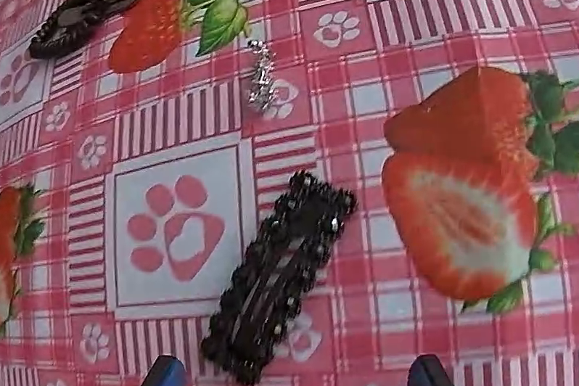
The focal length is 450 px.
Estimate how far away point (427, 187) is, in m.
0.15
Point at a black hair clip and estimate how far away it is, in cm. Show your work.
Location: (292, 243)
Opposite edges: (222, 369), (327, 183)
Apparent size = sqrt((327 - 222)**2 + (369 - 183)**2) = 214 px
Real size ~ 7.8 cm
Depth = focal length * real size / apparent size = 450 * 7.8 / 214 = 16.4 cm
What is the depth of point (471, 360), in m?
0.14
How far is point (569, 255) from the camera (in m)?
0.13
